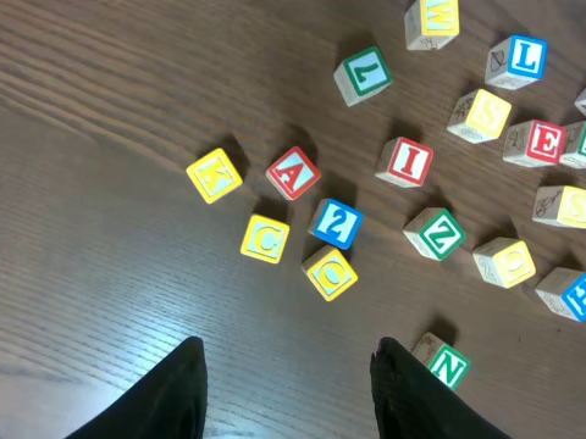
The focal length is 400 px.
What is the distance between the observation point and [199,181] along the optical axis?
0.924 ft

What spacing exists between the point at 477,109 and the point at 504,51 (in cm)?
5.5

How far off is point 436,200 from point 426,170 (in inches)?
1.75

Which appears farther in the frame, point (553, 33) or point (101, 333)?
point (553, 33)

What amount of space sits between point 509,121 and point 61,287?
0.39 meters

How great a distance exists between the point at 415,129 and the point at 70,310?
1.025ft

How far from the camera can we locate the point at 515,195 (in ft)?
1.13

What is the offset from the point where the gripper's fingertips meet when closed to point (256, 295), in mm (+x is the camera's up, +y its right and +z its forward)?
(-28, -27, 225)

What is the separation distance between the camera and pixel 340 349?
0.33 metres

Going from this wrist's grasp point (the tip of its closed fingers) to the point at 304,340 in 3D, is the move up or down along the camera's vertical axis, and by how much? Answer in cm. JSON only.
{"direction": "down", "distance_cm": 6.6}

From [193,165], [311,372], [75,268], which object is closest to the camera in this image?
[193,165]

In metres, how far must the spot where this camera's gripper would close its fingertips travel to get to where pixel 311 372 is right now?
0.25

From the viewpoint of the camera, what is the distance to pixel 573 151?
323 millimetres

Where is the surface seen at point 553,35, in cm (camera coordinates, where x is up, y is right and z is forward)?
(15.9, 22.6, 34.5)

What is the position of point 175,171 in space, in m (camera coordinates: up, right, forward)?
(0.038, -0.092, 0.308)

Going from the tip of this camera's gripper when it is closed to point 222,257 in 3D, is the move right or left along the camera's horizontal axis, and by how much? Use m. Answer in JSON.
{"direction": "left", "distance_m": 0.053}

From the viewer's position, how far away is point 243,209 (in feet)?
1.04

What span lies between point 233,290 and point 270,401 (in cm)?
9.8

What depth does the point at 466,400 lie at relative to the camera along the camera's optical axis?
348 millimetres

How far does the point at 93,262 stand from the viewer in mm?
303

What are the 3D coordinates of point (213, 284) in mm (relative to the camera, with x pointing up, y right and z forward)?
(-52, -64, 316)

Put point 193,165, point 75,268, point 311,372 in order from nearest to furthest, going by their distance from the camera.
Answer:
point 193,165 → point 75,268 → point 311,372

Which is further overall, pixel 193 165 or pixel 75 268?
pixel 75 268

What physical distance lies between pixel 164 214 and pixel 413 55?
241mm

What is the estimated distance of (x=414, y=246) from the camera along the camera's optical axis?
336 millimetres

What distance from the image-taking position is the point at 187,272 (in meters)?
0.31
